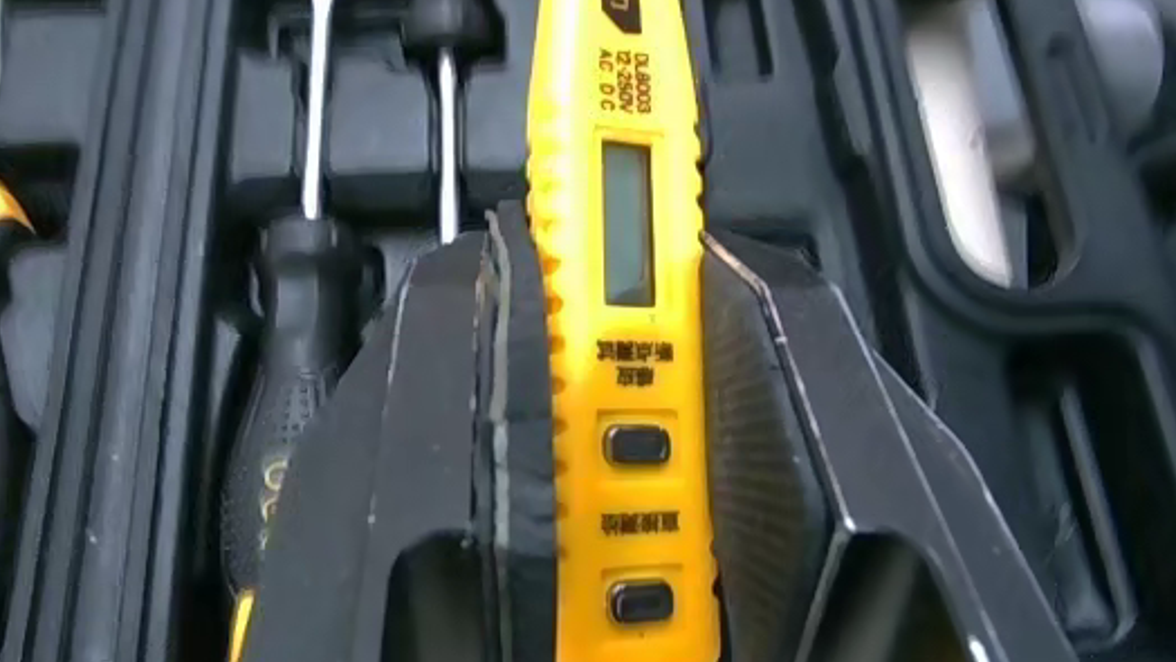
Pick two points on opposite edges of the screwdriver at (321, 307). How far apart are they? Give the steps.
Actual size ≈ 1.7 cm
Edges: (262, 299), (356, 312)
Size in the image = √((356 − 262)² + (312 − 299)²) = 95 px
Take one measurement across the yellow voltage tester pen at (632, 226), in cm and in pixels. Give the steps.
Actual size ≈ 1.8 cm
Edges: (533, 231), (701, 224)
Size in the image = √((701 − 533)² + (231 − 224)²) = 168 px
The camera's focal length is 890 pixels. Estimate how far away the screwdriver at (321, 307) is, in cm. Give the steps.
Depth = focal length × actual size / size in the image = 890 × 1.7 / 95 = 15.9 cm
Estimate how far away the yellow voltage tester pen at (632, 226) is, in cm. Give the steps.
Depth = focal length × actual size / size in the image = 890 × 1.8 / 168 = 9.5 cm
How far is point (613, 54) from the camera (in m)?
0.097
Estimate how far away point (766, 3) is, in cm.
21.1
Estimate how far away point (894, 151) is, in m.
0.176
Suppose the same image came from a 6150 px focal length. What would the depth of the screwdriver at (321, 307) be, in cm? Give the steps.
Depth = focal length × actual size / size in the image = 6150 × 1.7 / 95 = 110.1 cm
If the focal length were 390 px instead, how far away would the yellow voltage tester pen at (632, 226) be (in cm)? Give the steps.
Depth = focal length × actual size / size in the image = 390 × 1.8 / 168 = 4.2 cm
